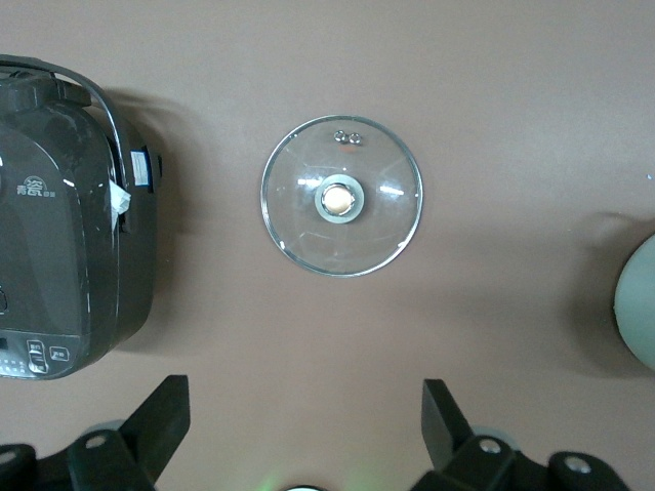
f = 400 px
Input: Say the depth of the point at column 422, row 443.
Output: I'd estimate 0.650m.
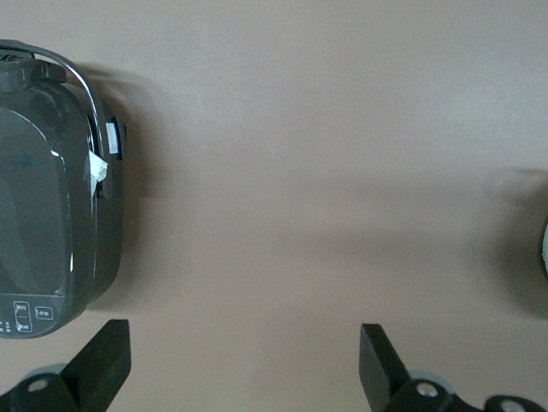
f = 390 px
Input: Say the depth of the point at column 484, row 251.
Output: I'd estimate 0.657m.
